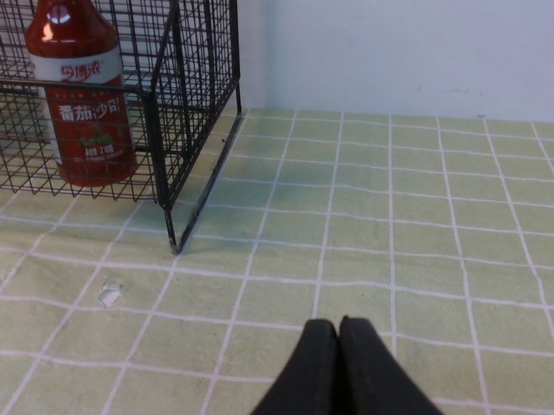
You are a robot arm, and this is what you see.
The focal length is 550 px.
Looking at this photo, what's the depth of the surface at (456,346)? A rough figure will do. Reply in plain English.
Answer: Maybe 13 inches.
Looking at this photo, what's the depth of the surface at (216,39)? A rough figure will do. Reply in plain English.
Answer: Maybe 20 inches.
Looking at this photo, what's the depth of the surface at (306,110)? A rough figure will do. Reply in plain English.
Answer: Maybe 23 inches.
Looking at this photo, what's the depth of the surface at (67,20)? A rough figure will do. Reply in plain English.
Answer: Maybe 14 inches.
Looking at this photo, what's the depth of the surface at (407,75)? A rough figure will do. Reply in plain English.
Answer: Maybe 22 inches.
